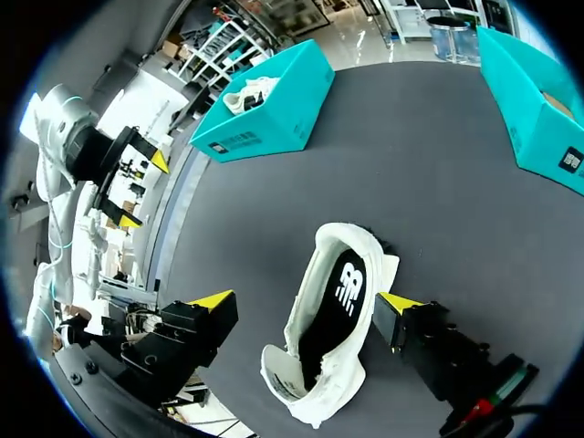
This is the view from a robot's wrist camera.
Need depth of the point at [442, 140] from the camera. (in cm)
23.3 centimetres
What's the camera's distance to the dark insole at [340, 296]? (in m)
0.215 metres
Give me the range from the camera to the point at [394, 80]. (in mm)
315 millimetres
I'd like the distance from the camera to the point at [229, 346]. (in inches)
13.1 inches
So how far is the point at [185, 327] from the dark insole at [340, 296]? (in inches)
7.3 inches
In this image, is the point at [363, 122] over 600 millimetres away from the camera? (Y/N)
N
